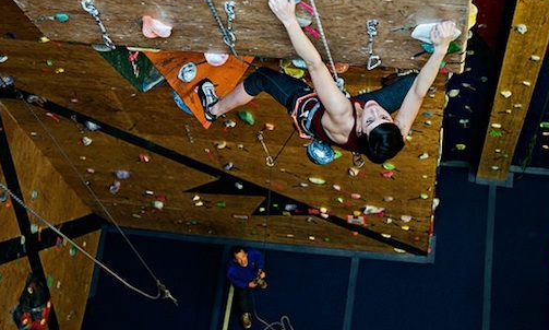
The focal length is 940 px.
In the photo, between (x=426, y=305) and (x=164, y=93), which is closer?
(x=164, y=93)

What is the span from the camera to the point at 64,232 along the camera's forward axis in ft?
20.9

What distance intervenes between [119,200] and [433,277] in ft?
7.16

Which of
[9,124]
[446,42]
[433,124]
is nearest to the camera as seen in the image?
[446,42]

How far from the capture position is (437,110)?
4.44 m

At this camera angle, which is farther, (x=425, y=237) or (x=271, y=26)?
(x=425, y=237)

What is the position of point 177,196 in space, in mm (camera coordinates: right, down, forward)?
(-632, 203, 6149)

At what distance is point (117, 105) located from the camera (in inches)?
202

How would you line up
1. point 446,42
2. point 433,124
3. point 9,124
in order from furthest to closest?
point 9,124, point 433,124, point 446,42

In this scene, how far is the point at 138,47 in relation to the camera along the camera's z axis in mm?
4004

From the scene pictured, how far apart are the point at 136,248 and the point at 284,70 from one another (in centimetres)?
288

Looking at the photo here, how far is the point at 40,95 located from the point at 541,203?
132 inches

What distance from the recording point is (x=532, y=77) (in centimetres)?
509

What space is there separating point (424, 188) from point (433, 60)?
2008 millimetres

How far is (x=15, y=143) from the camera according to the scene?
225 inches

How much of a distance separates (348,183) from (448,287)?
1.25m

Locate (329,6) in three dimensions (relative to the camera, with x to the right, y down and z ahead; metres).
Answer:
(0.19, -0.56, 3.34)

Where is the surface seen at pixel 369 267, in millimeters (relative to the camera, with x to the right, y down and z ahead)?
(649, 698, 6435)

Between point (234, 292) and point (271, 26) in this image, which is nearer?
point (271, 26)

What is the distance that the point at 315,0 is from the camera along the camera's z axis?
3308mm

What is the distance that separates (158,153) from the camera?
560cm

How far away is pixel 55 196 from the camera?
6.23m

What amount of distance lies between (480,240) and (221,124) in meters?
2.21
